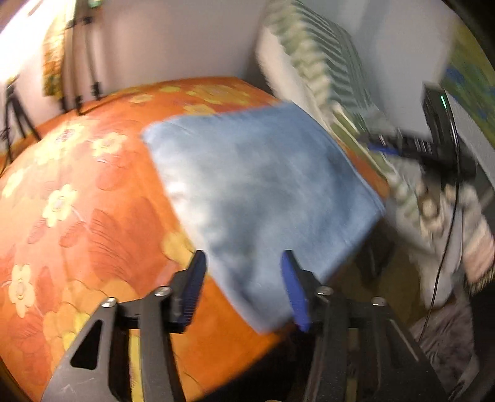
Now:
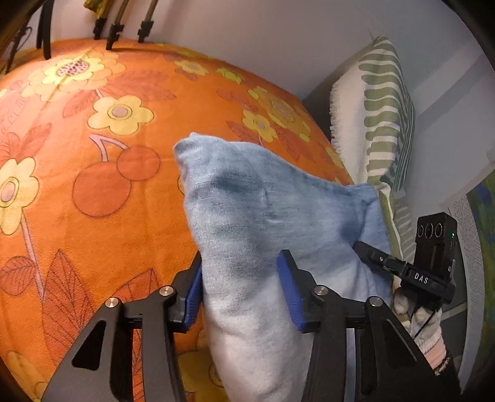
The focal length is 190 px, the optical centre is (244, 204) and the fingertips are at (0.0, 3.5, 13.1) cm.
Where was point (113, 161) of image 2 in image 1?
[114, 164]
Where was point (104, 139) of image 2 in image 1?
[105, 158]
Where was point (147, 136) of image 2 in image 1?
[127, 147]
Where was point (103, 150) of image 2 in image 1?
[108, 162]
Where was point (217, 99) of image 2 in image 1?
[164, 109]
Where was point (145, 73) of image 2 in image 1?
[112, 117]
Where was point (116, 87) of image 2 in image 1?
[99, 133]
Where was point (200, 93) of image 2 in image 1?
[151, 111]
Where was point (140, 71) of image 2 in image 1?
[108, 117]
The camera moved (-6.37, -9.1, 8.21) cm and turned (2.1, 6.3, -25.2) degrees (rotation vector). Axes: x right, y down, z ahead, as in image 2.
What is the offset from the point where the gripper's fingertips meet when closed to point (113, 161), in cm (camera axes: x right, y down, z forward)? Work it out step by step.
In image 1: (114, 164)
Lens distortion: too large to triangulate
Depth by eye ≈ 11.4 cm
Right of the camera ≈ -9.8 cm
Down from the camera ≈ -3.2 cm
From the fingertips = (right, down, depth) − fingertips = (-9.8, -3.2, 11.4) − (0.0, 3.5, 13.1) = (-9.8, -6.7, -1.7) cm
Between the fingers? no
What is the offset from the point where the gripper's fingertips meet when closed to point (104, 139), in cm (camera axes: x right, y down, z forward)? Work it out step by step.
In image 1: (105, 158)
Lens distortion: too large to triangulate
Depth by eye ≈ 11.6 cm
Right of the camera ≈ -11.3 cm
Down from the camera ≈ -5.2 cm
From the fingertips = (right, down, depth) − fingertips = (-11.3, -5.2, 11.6) − (0.0, 3.5, 13.1) = (-11.3, -8.7, -1.5) cm
Between the fingers? no
